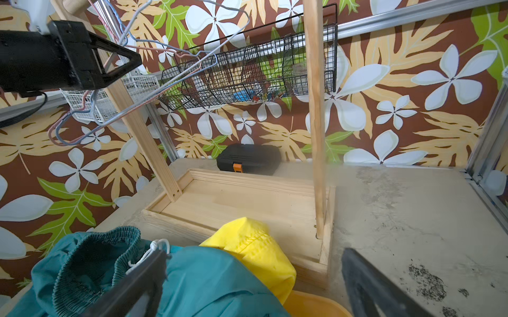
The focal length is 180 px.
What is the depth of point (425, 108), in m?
0.491
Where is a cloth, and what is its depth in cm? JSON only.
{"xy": [242, 237], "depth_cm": 29.2}
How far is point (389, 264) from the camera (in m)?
0.352
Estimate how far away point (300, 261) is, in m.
0.341
